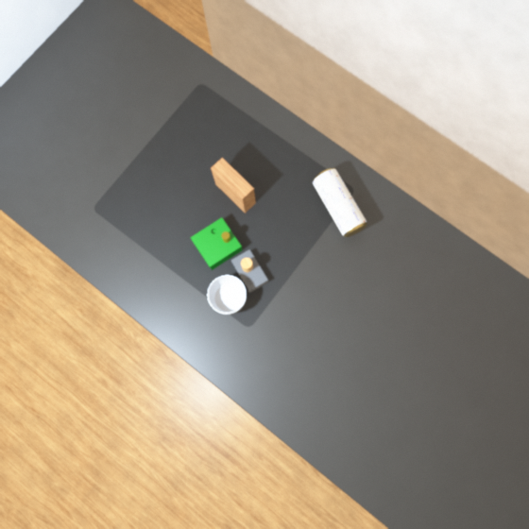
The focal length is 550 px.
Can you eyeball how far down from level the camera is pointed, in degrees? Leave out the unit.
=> 77
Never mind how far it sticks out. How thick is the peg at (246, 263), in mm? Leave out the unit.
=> 21
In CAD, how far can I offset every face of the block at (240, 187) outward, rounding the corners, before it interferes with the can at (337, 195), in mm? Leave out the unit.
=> 121
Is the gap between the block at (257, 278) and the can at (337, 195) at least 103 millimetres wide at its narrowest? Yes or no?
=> Yes.
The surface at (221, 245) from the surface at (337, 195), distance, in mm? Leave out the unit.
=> 247
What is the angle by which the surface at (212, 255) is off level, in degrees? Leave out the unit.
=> 0
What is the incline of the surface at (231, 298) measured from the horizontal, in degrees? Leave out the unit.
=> 0
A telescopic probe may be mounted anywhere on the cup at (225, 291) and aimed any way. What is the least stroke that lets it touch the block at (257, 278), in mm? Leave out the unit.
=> 8
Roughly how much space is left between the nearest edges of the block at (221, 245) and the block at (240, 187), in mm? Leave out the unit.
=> 45
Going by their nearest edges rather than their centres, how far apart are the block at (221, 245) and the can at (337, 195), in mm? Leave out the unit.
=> 188
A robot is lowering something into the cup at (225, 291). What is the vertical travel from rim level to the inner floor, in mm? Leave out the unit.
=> 42
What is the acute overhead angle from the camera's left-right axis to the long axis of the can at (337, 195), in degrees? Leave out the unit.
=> 62
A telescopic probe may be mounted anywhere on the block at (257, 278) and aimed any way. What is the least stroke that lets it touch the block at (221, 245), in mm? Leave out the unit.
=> 8
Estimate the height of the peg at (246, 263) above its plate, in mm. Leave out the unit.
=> 35
